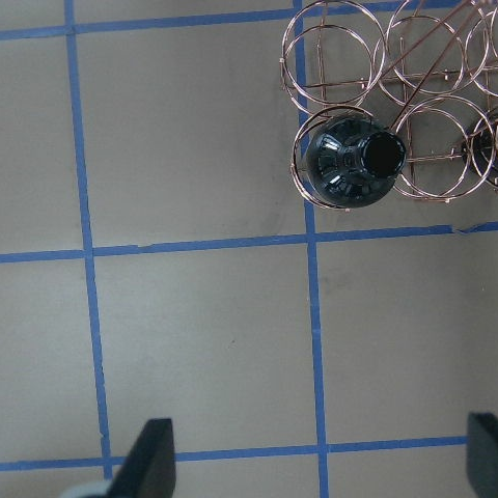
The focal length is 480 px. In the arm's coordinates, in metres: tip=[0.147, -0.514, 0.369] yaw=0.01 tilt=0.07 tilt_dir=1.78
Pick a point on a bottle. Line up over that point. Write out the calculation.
Bottle: pixel (354, 158)
Going straight down, the gripper lands at: (298, 295)
Gap right in the picture ≈ 0.031 m
Gap up in the picture ≈ 0.111 m
Picture right, in the arm's axes = (cos(yaw), sin(yaw)) = (cos(0.01), sin(0.01)) = (1.000, 0.010)
Picture up, in the arm's axes = (-sin(yaw), cos(yaw)) = (-0.010, 1.000)
Move = gap right × picture right + gap up × picture up = 0.031 × (1.000, 0.010) + 0.111 × (-0.010, 1.000) = (0.030, 0.111) m
Target = tip + move = (0.147, -0.514) + (0.030, 0.111) = (0.177, -0.403) m
Length of the move = √(0.030² + 0.111²) = 0.115 m
Already lined up (within 0.02 m)? 0.115 ≥ 0.02, so no
